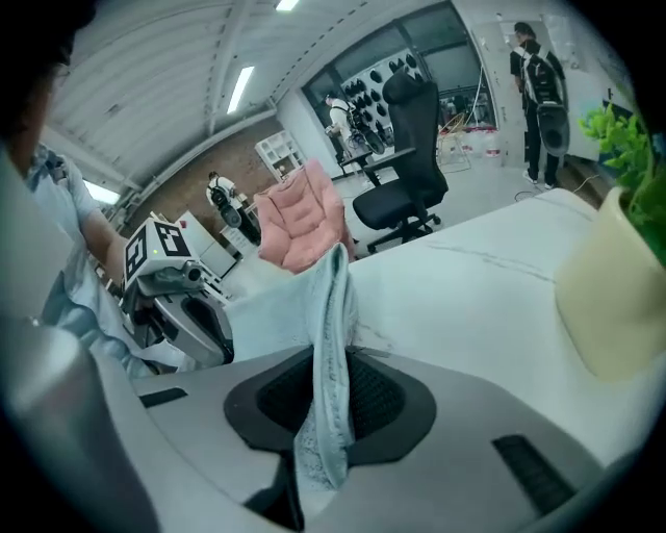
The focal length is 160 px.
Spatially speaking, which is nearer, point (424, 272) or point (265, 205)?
point (424, 272)

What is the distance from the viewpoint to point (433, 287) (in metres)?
0.12

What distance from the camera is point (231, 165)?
2890mm

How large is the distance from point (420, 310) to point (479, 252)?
0.08 meters

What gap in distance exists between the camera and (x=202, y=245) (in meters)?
2.54

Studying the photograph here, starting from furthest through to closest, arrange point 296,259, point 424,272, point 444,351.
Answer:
point 296,259
point 424,272
point 444,351

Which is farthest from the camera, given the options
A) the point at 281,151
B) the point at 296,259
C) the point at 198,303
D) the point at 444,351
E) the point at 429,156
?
the point at 281,151

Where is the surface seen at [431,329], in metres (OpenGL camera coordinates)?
(0.072, -0.044, -0.102)

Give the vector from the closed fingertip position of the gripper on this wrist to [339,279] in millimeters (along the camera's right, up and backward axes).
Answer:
(11, 45, -16)

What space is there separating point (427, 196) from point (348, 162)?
63.0cm

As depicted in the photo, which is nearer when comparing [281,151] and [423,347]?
[423,347]

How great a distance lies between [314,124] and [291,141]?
0.89 m

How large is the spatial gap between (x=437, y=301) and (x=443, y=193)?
93.4 centimetres

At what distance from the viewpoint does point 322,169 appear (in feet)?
3.60

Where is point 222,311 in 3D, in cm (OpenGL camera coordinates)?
(-15.6, -5.8, -18.9)

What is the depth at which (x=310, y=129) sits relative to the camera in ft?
9.94

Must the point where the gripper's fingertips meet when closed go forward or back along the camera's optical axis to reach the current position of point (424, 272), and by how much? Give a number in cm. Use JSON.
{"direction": "forward", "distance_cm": 3.0}

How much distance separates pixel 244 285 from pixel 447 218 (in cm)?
264.3

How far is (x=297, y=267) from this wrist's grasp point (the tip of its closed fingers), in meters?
0.91

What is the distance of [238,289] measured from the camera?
2.17 meters

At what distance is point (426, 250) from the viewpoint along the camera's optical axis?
0.15m

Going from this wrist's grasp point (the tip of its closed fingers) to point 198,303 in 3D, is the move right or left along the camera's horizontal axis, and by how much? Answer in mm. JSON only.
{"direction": "left", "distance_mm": 166}

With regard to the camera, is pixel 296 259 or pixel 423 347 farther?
pixel 296 259

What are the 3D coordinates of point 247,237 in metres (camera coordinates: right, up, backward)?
(-1.993, 0.736, -3.304)

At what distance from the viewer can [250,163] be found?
10.329ft

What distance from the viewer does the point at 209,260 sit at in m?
2.69

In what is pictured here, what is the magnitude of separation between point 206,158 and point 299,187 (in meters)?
3.40
